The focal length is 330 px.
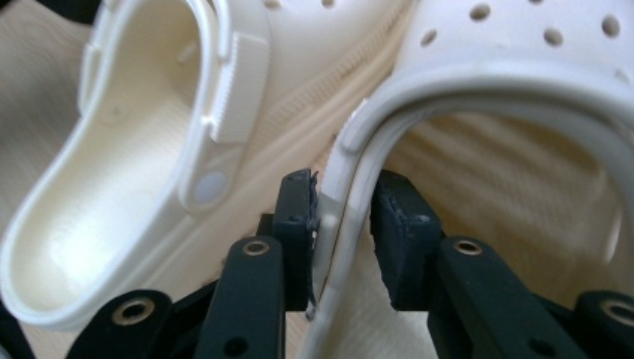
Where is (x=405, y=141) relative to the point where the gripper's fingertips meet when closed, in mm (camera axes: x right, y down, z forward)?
(40, -29, 64)

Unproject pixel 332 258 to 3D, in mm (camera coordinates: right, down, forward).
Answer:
(5, 23, 96)

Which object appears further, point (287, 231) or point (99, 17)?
point (99, 17)

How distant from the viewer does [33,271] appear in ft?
0.478

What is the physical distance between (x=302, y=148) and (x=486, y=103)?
10.5cm

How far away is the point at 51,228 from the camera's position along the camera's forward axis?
155mm

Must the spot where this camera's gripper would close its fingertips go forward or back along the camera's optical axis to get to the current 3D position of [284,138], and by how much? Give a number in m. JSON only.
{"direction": "forward", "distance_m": 0.041}

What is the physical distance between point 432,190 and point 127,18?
0.527 feet

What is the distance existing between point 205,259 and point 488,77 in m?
0.139

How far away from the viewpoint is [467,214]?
0.508ft

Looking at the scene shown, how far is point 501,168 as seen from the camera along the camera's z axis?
0.160m

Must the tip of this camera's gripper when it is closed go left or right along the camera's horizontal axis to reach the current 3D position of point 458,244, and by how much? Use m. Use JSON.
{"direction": "right", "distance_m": 0.023}

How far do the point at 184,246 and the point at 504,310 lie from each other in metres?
0.125

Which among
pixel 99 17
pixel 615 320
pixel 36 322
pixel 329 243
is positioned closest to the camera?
pixel 615 320

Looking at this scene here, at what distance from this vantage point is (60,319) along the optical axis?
0.126 metres

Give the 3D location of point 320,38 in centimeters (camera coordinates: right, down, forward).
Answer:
(0.2, -6.0, 13.7)

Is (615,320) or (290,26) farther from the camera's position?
(290,26)

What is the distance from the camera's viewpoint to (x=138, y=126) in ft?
0.558

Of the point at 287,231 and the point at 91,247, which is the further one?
the point at 91,247

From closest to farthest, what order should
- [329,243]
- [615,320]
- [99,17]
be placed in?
[615,320]
[329,243]
[99,17]

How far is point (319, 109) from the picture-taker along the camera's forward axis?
161mm

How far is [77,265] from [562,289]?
0.215m

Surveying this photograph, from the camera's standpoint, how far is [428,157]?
170 mm

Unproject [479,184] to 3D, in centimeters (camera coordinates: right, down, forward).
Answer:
(8.1, 0.2, 15.9)

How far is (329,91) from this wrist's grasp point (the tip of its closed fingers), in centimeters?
6.9

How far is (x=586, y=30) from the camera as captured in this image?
79 millimetres

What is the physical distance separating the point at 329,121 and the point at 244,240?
0.107 meters
